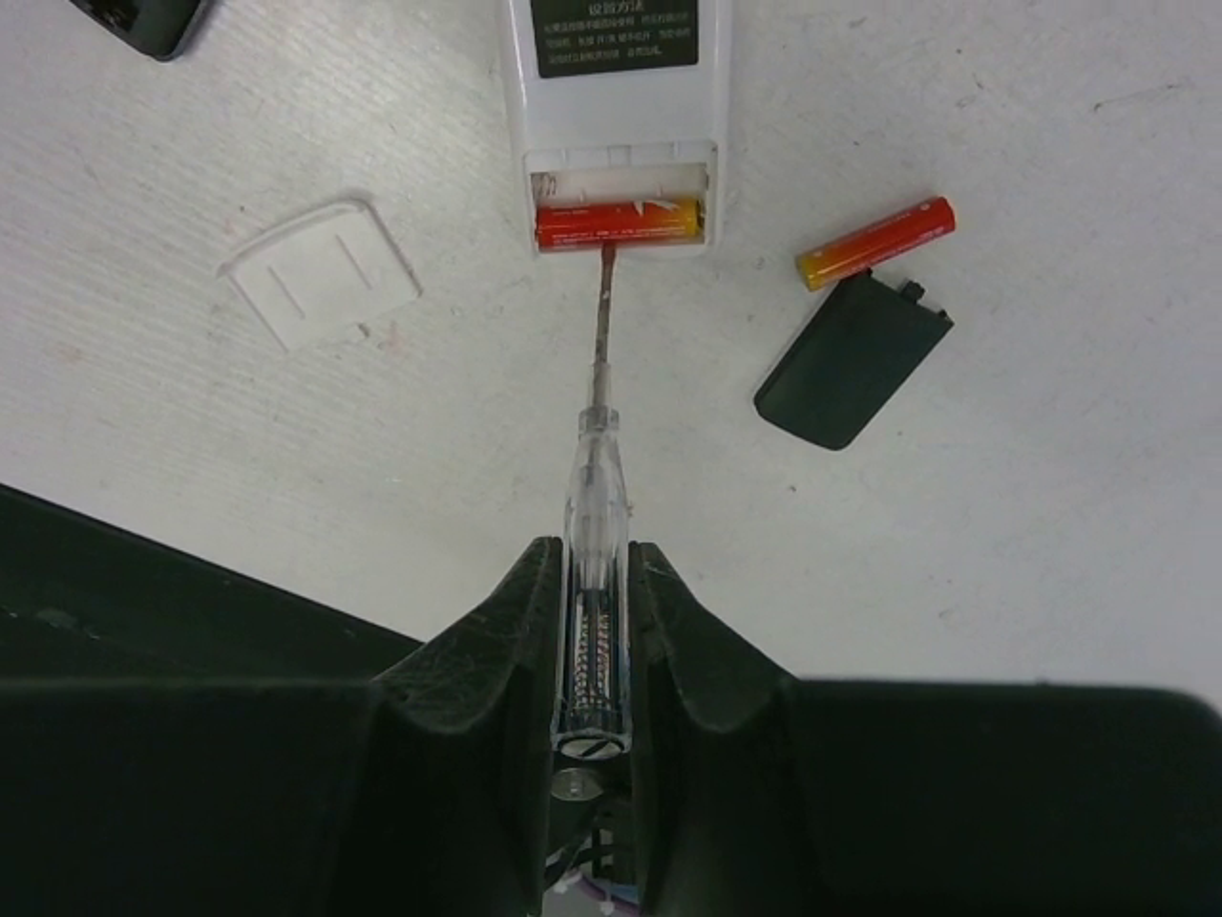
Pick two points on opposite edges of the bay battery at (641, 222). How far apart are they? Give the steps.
True size ≈ 4.4 cm
Edges: (535, 229), (702, 219)
Size in pixels = √((702 - 535)² + (229 - 219)²) = 167 px
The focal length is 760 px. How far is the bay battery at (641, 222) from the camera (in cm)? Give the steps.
Distance = focal length · true size / size in pixels = 760 · 4.4 / 167 = 20.0 cm
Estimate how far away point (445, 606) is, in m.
0.304
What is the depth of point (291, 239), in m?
0.210
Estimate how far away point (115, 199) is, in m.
0.203
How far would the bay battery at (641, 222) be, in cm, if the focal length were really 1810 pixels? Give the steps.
Distance = focal length · true size / size in pixels = 1810 · 4.4 / 167 = 47.7 cm
